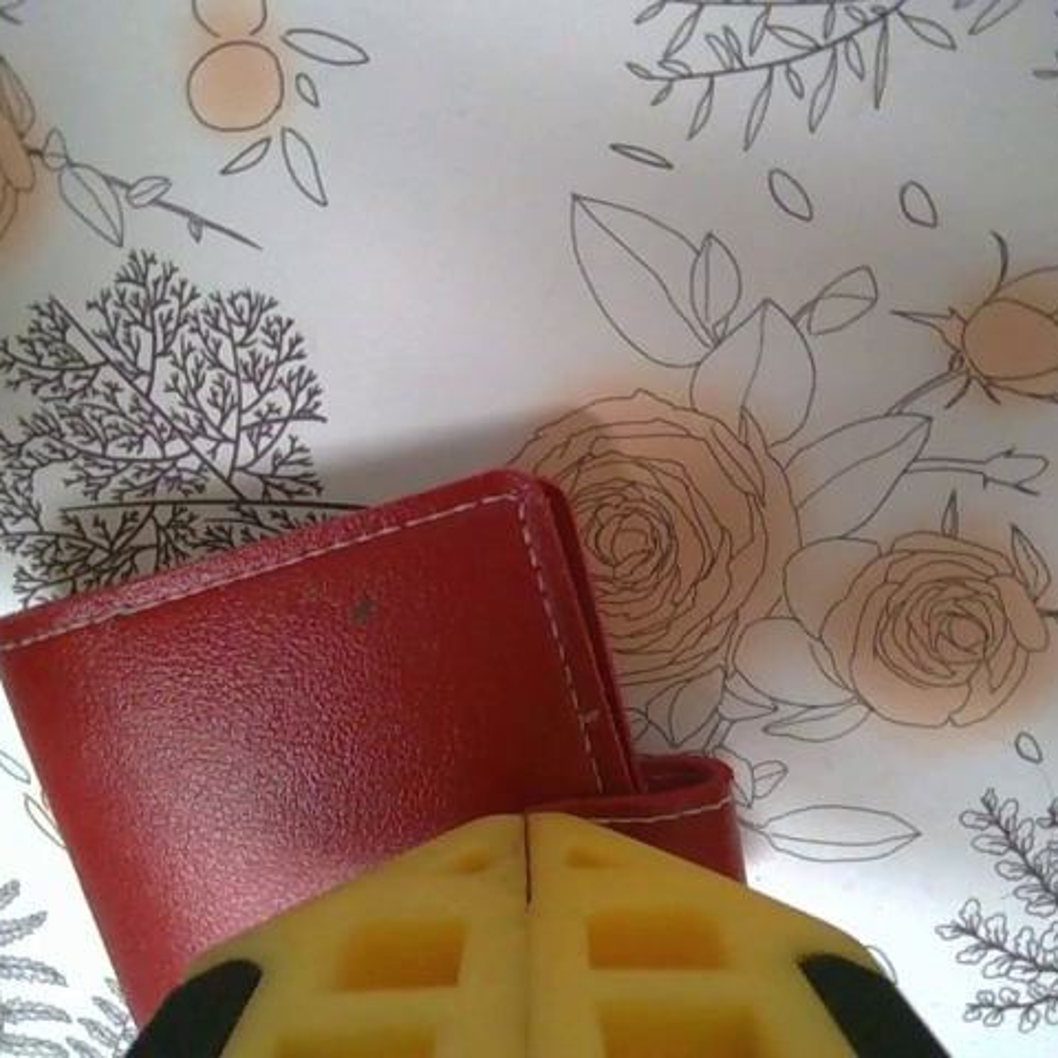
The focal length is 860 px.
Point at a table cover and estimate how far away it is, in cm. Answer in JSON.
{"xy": [463, 221], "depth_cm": 10.9}
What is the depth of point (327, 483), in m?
0.12
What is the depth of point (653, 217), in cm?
10.8
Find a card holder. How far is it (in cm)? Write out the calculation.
Position in the image: (307, 730)
Opposite edges: (65, 839), (617, 675)
Apparent span = sqrt((617 - 65)^2 + (839 - 675)^2) = 576 px
True span ≈ 7.4 cm
Depth = focal length * true span / apparent span = 860 * 7.4 / 576 = 11.0 cm
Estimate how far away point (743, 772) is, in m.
0.12
